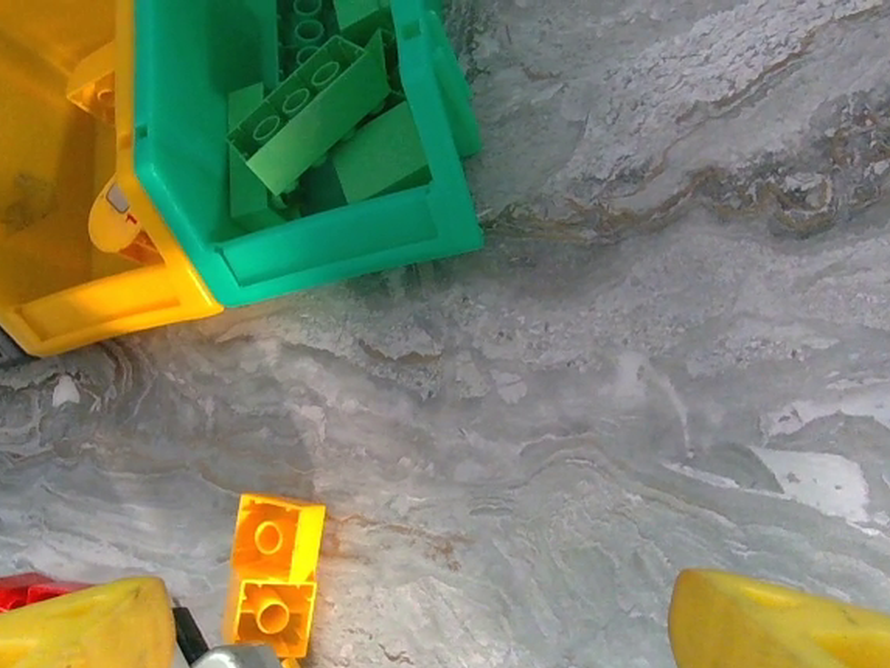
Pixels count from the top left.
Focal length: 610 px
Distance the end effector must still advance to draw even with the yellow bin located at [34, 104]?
28.9 centimetres

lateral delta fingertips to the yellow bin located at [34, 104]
left: 20.7 centimetres

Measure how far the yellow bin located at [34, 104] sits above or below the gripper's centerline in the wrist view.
up: 6.5 centimetres

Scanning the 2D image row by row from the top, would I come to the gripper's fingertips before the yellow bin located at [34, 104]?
no

